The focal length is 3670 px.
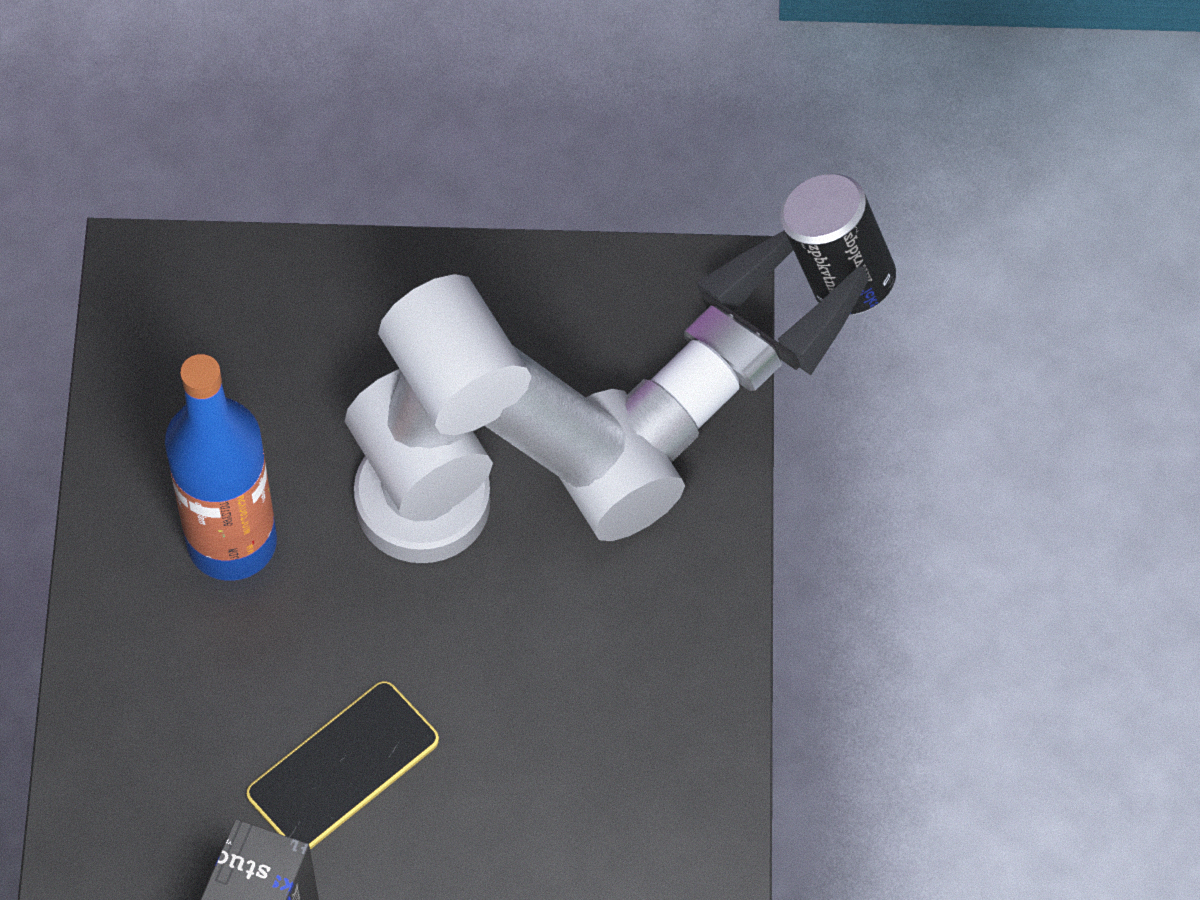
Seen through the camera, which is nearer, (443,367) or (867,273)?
(443,367)

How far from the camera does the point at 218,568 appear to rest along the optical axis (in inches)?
119.92

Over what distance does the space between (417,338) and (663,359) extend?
35.6cm

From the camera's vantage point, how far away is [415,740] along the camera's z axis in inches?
117.86

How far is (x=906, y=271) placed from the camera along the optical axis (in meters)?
4.010

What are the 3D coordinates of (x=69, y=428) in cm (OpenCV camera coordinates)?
(-45.2, -1.8, 312.8)

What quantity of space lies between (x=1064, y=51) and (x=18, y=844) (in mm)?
1464

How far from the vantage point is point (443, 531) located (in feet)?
10.004

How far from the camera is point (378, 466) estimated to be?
2.973 metres

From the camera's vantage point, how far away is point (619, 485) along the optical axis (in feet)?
9.863

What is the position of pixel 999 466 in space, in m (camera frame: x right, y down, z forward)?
(0.425, 0.018, 3.904)

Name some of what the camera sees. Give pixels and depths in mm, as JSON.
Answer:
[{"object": "bottle", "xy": [220, 477], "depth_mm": 2897}]

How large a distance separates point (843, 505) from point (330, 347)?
2.887 ft

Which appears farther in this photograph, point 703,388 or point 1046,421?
point 1046,421

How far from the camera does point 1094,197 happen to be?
405.5 centimetres

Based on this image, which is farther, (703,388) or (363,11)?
(363,11)

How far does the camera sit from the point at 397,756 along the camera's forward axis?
117.61 inches

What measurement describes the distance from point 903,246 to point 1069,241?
0.600 ft
